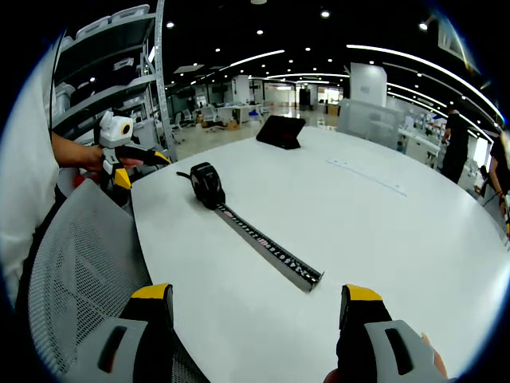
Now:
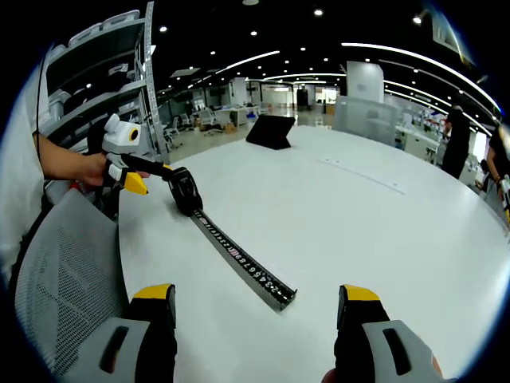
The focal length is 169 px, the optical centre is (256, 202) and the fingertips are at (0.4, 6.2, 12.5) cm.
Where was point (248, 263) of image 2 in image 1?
[277, 251]
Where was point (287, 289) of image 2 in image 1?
[314, 272]
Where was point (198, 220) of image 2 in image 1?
[223, 213]
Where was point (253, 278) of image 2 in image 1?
[284, 264]
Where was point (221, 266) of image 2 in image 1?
[251, 254]
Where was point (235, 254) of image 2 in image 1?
[264, 243]
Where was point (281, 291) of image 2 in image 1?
[310, 274]
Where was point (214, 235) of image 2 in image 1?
[242, 227]
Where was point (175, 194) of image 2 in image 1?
[198, 188]
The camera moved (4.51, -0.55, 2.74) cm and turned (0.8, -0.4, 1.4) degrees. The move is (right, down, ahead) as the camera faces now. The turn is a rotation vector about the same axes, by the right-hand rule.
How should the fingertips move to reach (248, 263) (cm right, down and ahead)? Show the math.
Same point in image 1: (277, 251)
Lens distortion: small
With the camera's turn undone = (277, 251) rotated by (-0.8, 0.4, -1.4) degrees = (280, 253)
Shift in x = 280 - 248 = 32 px
Pixels from centre = 280 - 256 = 24 px
Depth = (focal length * move right - pixels from centre * move ahead) / shift = (169 * 4.51 - 24 * 2.74) / 32 = (762.19 - 65.76) / 32 = 696.43 / 32 = 21.8 cm
Right of the camera ≈ -1.2 cm
Down from the camera ≈ 8.2 cm
Offset = (right, down, depth) - fingertips = (-1.2, 8.2, 21.8) - (0.4, 6.2, 12.5) = (-1.6, 2.0, 9.3) cm
Between the fingers? no
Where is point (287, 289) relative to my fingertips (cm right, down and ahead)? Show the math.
Same point in image 1: (314, 272)
Lens distortion: too large to triangulate
Depth by eye ≈ 17.1 cm
Right of the camera ≈ 3.4 cm
Down from the camera ≈ 9.7 cm
Offset = (right, down, depth) - fingertips = (3.4, 9.7, 17.1) - (0.4, 6.2, 12.5) = (3.0, 3.5, 4.6) cm
Between the fingers? no
